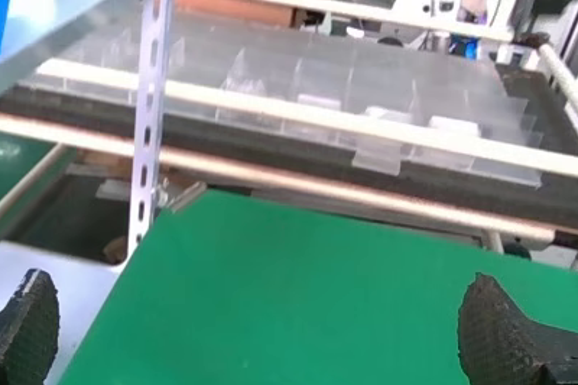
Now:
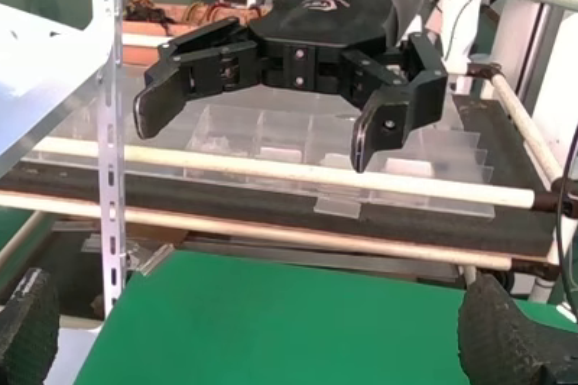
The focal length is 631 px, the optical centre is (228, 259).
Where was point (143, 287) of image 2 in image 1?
[171, 225]
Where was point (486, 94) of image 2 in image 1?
[530, 65]
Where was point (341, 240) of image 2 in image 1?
[378, 198]
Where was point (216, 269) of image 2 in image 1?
[249, 212]
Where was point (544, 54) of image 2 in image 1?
out of view
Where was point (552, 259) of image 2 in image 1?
out of view
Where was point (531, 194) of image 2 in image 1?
out of view
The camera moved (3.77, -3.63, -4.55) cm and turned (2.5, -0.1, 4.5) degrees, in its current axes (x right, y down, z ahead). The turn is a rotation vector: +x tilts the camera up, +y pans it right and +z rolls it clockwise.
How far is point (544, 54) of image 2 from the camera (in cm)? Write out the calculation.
Match in image 1: out of view, so can't triangulate
Estimated depth ~ 165.2 cm
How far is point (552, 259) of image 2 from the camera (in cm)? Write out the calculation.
Match in image 1: out of view, so can't triangulate
Estimated depth ~ 86.7 cm
